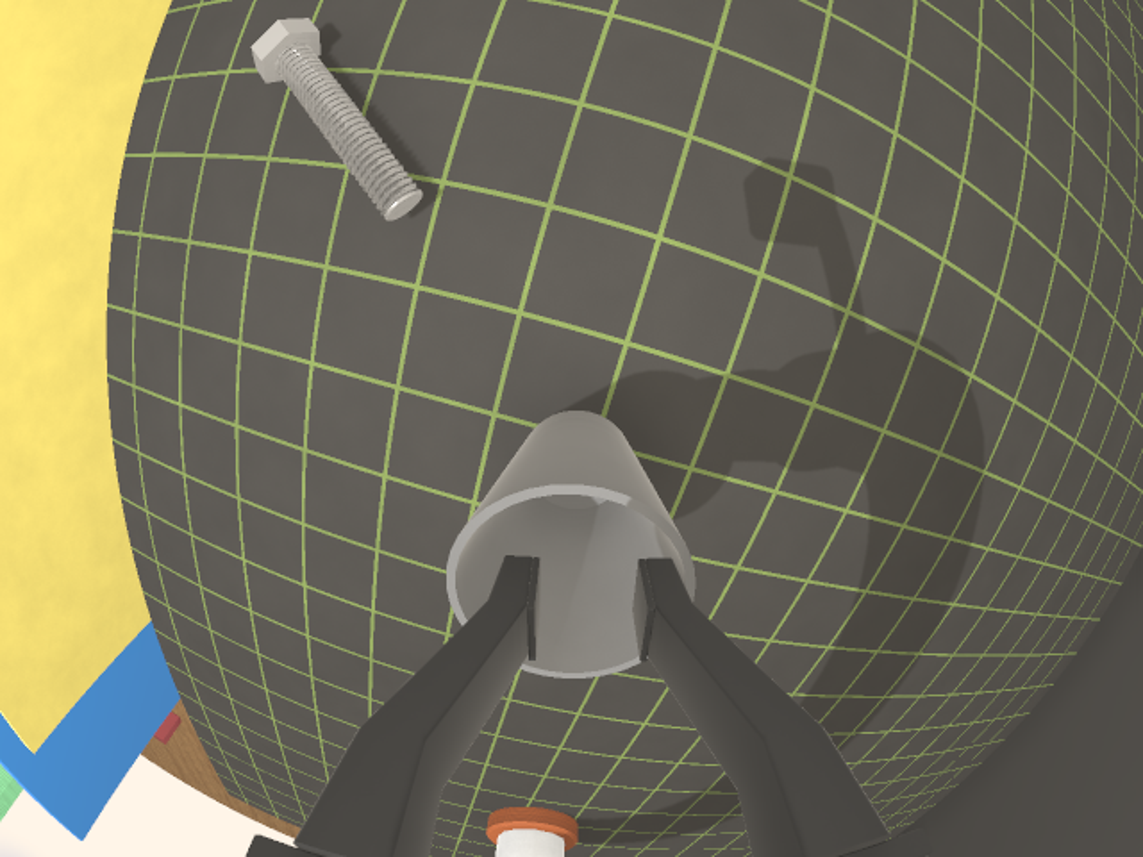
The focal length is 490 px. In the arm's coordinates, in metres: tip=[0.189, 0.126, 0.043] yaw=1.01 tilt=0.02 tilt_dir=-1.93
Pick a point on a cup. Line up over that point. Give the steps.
Cup: pixel (570, 543)
Where the gripper would land: (587, 452)
Gap right in the image ≈ -0.006 m
Gap up in the image ≈ -0.033 m
Image right, in the arm's axes = (cos(yaw), sin(yaw)) = (cos(1.01), sin(1.01)) = (0.532, 0.847)
Image up, in the arm's axes = (-sin(yaw), cos(yaw)) = (-0.847, 0.532)
Move = gap right × image right + gap up × image up = -0.006 × (0.532, 0.847) + (-0.033) × (-0.847, 0.532) = (0.025, -0.023) m
New position = tip + move = (0.189, 0.126) + (0.025, -0.023) = (0.214, 0.103) m
Length of the move = √(0.025² + (-0.023)²) = 0.034 m
Lined up before moving (within 0.02 m)? 0.034 ≥ 0.02, so no
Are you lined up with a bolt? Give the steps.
Bolt: pixel (334, 113)
Where the gripper would land: (587, 452)
Gap right in the image ≈ -0.112 m
Gap up in the image ≈ 0.159 m
Image right, in the arm's axes = (cos(yaw), sin(yaw)) = (cos(1.01), sin(1.01)) = (0.532, 0.847)
Image up, in the arm's axes = (-sin(yaw), cos(yaw)) = (-0.847, 0.532)
Move = gap right × image right + gap up × image up = -0.112 × (0.532, 0.847) + 0.159 × (-0.847, 0.532) = (-0.194, -0.010) m
New position = tip + move = (0.189, 0.126) + (-0.194, -0.010) = (-0.005, 0.116) m
Length of the move = √((-0.194)² + (-0.010)²) = 0.194 m
Lined up (within 0.02 m)? 0.194 ≥ 0.02, so no
